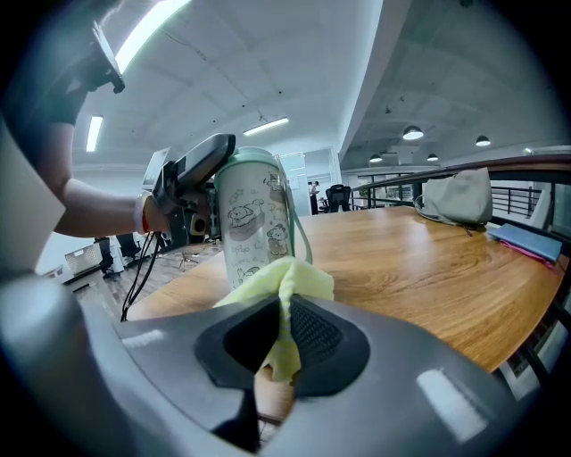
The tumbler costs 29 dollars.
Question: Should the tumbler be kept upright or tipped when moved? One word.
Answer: Upright

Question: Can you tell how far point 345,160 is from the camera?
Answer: 4.82 m

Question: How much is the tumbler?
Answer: The tumbler costs 29 dollars.

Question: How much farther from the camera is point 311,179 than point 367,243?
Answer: 3.82 m

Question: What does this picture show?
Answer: A gripper holds a pale yellow cloth against a decorated tumbler on a wooden table in an office-like room.

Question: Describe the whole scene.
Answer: A gripper in the foreground pinches a yellow cloth beside a tumbler with cartoon drawings on a round-edged wooden table. A person's arm with a black device reaches in from the left, and a light grey bag and a blue flat item lie on the right. Behind them is a bright indoor space with ceiling lights and chairs.

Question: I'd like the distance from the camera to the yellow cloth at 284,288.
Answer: 0.11 m

